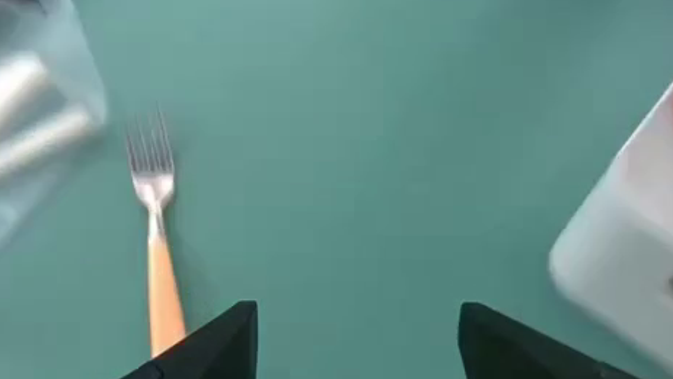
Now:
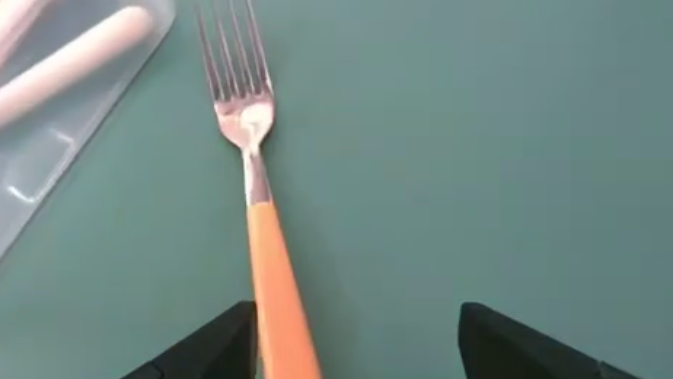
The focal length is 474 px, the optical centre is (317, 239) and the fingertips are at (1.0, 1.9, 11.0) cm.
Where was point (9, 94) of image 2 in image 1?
out of view
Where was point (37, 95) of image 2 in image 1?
[3, 168]
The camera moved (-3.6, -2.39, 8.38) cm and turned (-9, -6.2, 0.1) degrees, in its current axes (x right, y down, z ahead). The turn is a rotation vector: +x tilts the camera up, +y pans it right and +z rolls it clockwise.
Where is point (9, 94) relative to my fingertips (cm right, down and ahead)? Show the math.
Match in image 1: out of view, so can't triangulate
Estimated depth ≈ 19.0 cm
Right of the camera ≈ -12.5 cm
Down from the camera ≈ -5.9 cm
Offset = (right, down, depth) - fingertips = (-12.5, -5.9, 19.0) - (1.0, 1.9, 11.0) = (-13.5, -7.8, 8.0) cm
Between the fingers? no
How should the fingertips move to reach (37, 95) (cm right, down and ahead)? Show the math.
Match in image 1: (3, 168)
Lens distortion: small, but the point shifts too little to triangulate reliably
Estimated depth ≈ 19.2 cm
Right of the camera ≈ -11.5 cm
Down from the camera ≈ -5.9 cm
Offset = (right, down, depth) - fingertips = (-11.5, -5.9, 19.2) - (1.0, 1.9, 11.0) = (-12.5, -7.8, 8.2) cm
Between the fingers? no
